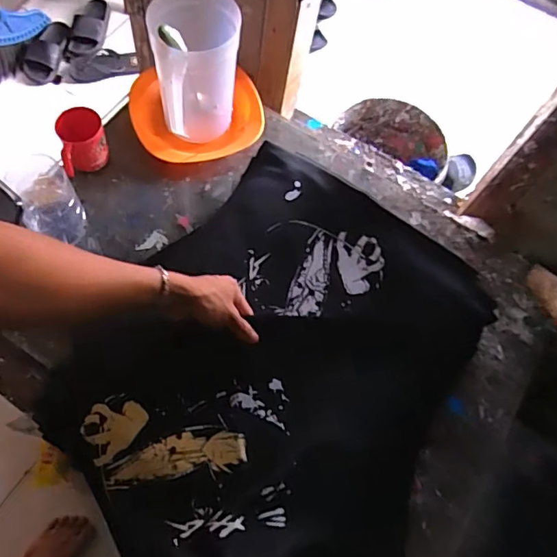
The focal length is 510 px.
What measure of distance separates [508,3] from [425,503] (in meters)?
2.248

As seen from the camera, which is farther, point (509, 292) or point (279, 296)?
point (509, 292)

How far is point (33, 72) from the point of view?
6.000ft

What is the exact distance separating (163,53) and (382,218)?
1.243 ft

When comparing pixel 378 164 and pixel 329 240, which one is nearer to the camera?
pixel 329 240

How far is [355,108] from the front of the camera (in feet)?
4.632

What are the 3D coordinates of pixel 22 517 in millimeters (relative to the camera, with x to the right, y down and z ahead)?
(-621, 578, 1197)

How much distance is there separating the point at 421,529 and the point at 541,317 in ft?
1.274

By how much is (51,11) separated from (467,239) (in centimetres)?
188.7

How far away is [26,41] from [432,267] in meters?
1.798

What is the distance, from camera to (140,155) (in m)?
0.866

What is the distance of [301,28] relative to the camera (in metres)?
0.876

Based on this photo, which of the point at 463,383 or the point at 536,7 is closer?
the point at 463,383

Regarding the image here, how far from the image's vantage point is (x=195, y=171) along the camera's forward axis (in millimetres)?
860

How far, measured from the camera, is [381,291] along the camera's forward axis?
69.3cm

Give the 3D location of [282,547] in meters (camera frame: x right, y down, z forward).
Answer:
(0.003, 0.293, 0.562)

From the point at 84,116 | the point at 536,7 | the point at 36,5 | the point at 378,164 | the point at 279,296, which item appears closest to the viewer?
the point at 279,296

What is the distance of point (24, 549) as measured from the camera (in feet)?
3.772

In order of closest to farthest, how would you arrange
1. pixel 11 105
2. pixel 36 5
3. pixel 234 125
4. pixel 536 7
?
1. pixel 234 125
2. pixel 11 105
3. pixel 36 5
4. pixel 536 7

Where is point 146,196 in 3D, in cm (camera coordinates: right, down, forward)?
(-22.3, -13.9, 83.6)

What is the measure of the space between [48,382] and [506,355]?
2.231 feet

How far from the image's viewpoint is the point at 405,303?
66.3 centimetres

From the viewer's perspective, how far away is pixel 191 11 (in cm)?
74.7
